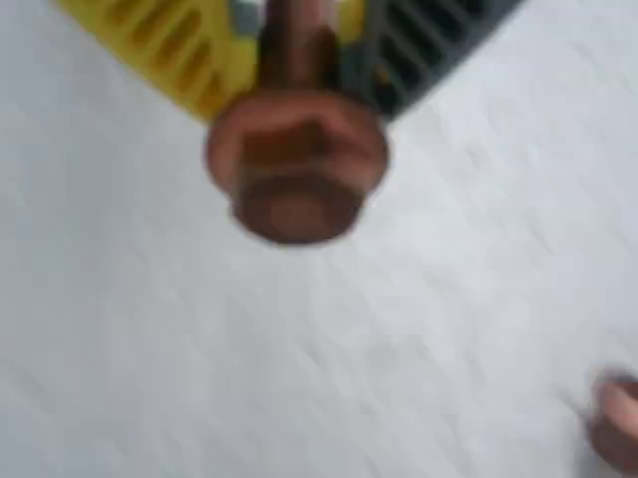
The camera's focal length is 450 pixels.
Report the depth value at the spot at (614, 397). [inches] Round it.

9 inches.

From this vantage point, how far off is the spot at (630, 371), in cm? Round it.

22 centimeters.

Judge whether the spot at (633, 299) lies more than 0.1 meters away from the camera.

Yes.

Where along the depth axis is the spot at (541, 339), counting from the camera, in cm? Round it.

21 centimeters.

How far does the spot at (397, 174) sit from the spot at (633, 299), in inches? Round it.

5 inches.

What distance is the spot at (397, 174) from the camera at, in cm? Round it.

19 centimeters.

